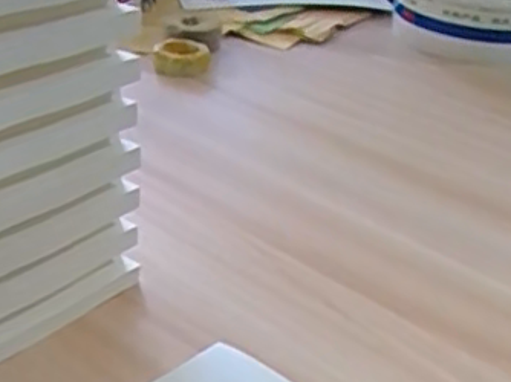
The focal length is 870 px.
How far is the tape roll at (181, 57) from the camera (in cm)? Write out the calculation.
Edges: (153, 57), (210, 57)
Real span ≈ 6.9 cm
Span in the image = 210 − 153 = 57 px
Distance = focal length × real span ÷ span in the image = 870 × 6.9 ÷ 57 = 105.3 cm
